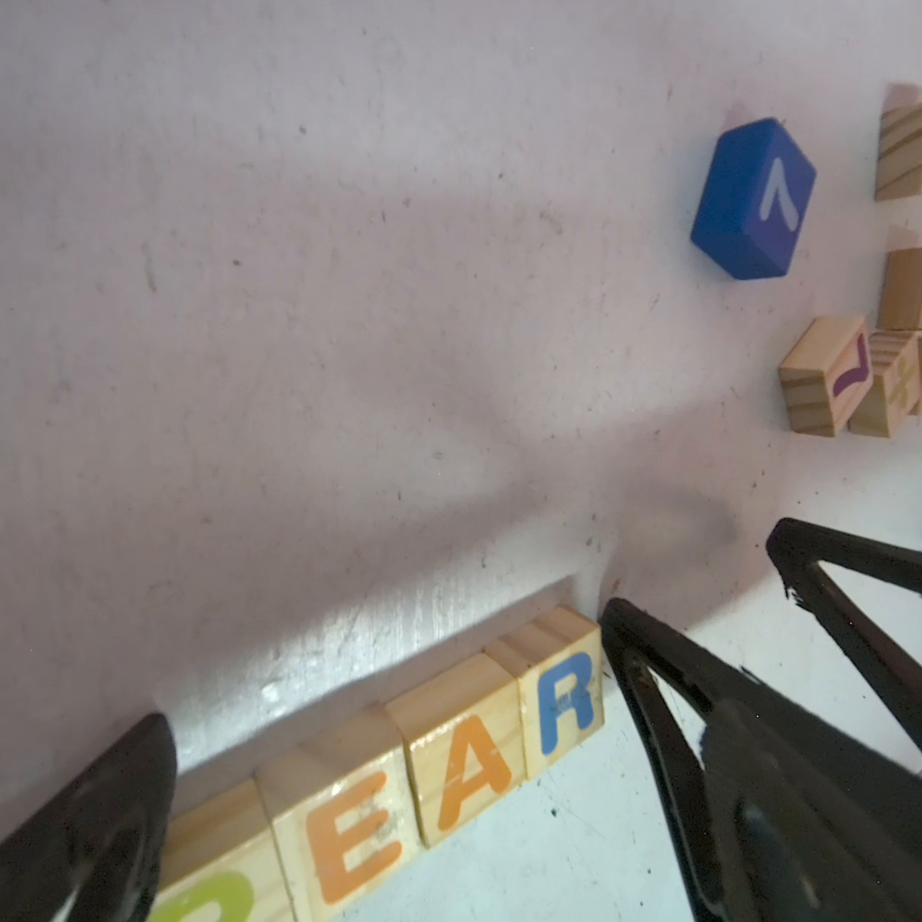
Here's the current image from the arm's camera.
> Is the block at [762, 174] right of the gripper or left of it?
right
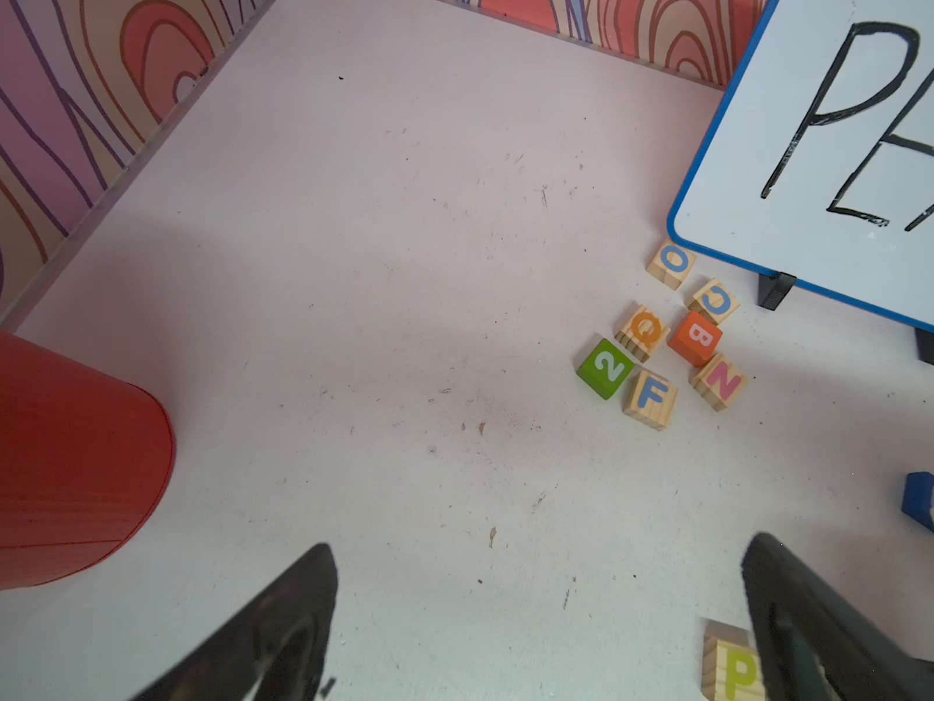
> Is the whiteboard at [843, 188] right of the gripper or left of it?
right
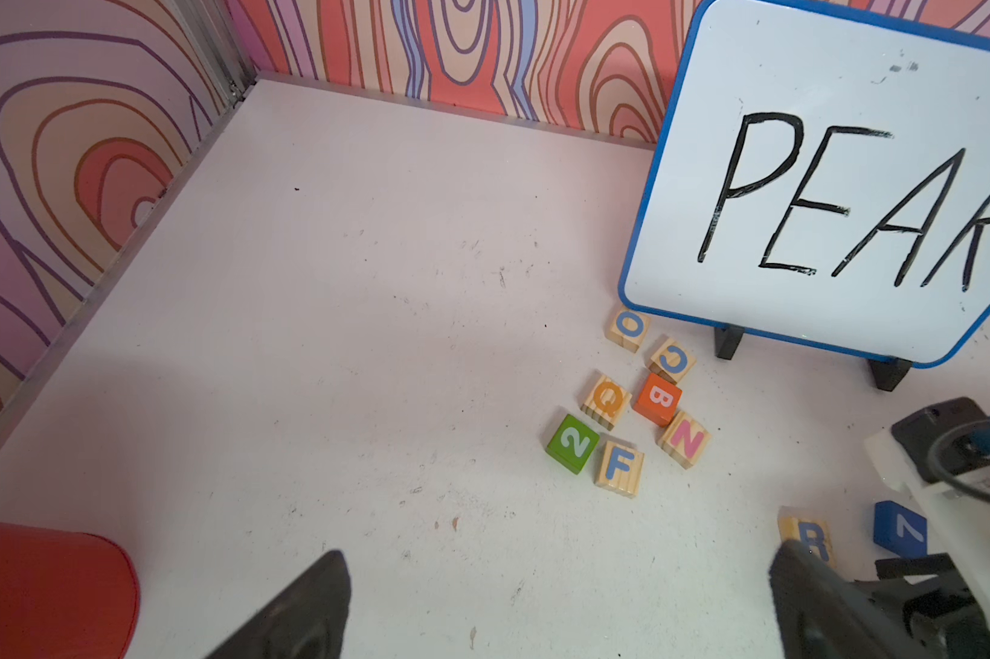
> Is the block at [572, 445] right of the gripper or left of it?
right
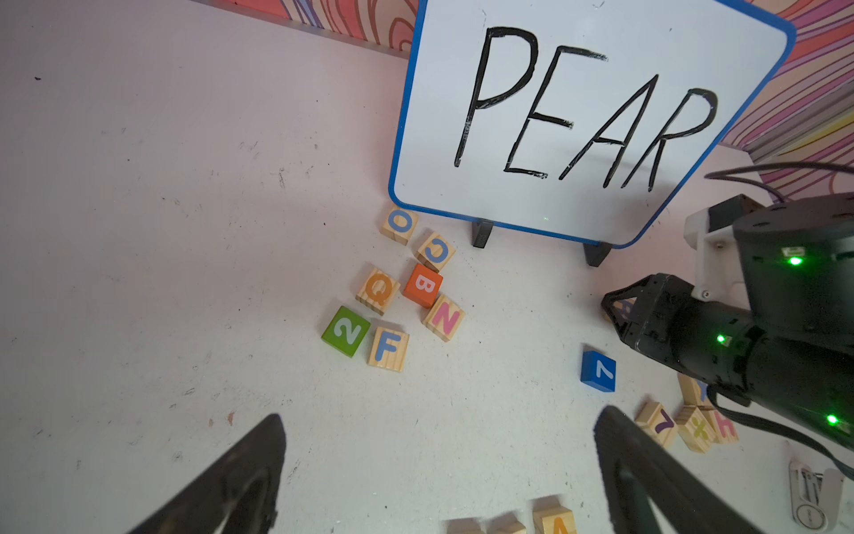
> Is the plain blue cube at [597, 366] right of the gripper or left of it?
right
